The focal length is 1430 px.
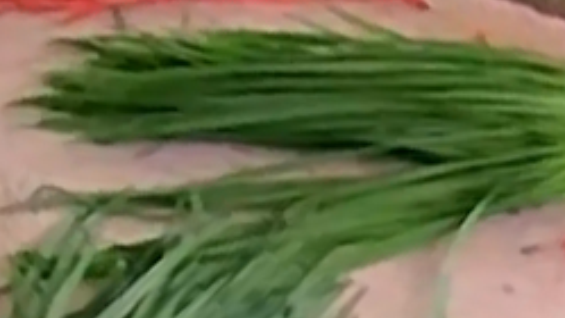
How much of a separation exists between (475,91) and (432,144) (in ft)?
0.163

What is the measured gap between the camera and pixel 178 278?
0.739 m

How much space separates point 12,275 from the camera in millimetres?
749

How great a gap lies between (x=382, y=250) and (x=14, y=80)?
0.982 ft

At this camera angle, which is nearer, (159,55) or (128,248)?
(128,248)

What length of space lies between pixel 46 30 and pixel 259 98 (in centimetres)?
20.4

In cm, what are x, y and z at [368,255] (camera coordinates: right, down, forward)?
(4.9, 5.5, 82.3)

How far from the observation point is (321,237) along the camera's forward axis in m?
0.825

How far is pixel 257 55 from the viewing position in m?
0.954

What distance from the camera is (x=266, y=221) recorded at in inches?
32.57

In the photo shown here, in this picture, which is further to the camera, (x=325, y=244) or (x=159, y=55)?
(x=159, y=55)

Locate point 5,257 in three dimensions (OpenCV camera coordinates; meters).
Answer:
(-0.150, 0.054, 0.768)

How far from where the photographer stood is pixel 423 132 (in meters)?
0.894

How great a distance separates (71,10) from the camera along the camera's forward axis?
1.052 metres

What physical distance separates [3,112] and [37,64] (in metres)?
0.068

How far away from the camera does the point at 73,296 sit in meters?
0.728

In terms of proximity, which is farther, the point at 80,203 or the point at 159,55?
the point at 159,55

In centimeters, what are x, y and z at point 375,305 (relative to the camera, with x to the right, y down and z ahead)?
(5.1, 8.0, 78.6)

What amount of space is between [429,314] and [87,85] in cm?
29.7

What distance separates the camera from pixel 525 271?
32.81 inches

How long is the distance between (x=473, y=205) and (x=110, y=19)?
0.337 m
